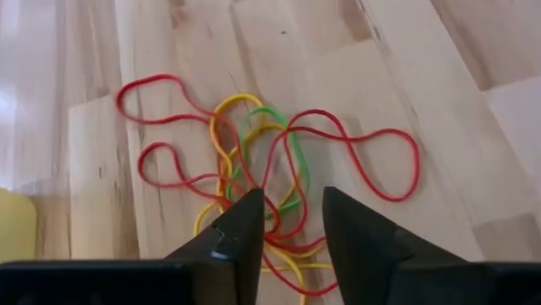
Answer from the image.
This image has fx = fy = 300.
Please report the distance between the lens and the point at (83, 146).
About 20.3 centimeters.
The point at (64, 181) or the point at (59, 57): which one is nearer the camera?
The point at (64, 181).
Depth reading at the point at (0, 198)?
About 16.8 centimeters.
